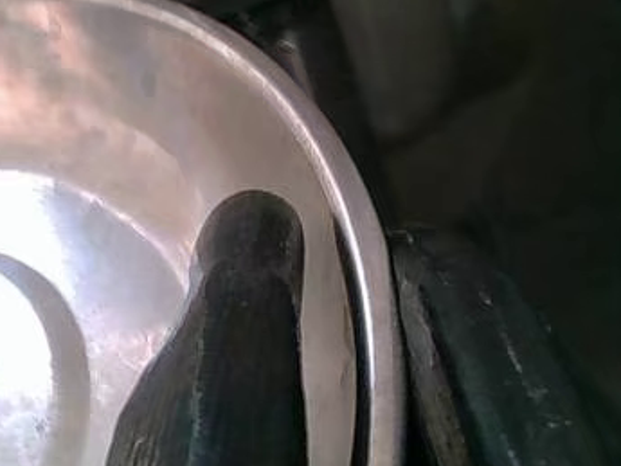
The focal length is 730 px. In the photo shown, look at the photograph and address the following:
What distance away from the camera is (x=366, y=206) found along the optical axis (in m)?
0.10

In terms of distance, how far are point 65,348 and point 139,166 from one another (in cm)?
4.1

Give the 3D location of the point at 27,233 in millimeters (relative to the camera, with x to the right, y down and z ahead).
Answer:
(-62, 0, 152)

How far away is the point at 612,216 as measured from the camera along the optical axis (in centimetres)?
13.0

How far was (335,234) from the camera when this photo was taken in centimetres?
9.5

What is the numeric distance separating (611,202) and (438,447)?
0.08 metres

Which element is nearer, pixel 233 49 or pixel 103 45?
pixel 233 49

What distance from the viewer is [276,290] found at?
0.07 m

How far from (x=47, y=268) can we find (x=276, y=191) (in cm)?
5.7

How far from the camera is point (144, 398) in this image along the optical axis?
6.5cm

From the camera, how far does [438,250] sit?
8.4 centimetres

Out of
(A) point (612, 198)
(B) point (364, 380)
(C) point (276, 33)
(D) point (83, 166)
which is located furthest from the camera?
(C) point (276, 33)

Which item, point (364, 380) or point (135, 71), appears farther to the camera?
point (135, 71)

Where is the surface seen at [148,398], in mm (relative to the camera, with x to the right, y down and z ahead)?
(-15, 15, 65)

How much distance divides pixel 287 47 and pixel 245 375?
15.4 centimetres

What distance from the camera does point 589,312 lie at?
11.7cm

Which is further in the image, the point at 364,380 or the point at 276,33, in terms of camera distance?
the point at 276,33

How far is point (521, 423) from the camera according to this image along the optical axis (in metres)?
0.06

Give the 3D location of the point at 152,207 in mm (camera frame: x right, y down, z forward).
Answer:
(-33, -5, 146)

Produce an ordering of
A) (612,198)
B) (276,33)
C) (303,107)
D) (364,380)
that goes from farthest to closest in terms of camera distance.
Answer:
(276,33)
(612,198)
(303,107)
(364,380)

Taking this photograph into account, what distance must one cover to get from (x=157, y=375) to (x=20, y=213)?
104 millimetres

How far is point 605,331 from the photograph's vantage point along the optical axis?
4.49 inches

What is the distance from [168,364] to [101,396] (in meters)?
0.06
